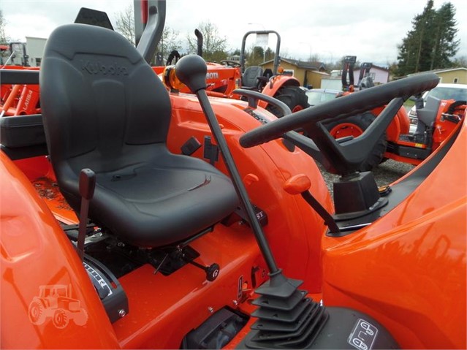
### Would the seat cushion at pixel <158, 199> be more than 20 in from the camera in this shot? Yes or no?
yes

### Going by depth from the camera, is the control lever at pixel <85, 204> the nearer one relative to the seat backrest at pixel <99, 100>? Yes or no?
yes

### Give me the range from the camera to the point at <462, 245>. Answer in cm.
78.3 cm

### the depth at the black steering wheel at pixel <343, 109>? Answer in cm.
86.3 cm

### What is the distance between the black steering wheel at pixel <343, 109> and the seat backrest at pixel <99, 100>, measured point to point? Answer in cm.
77.5 cm

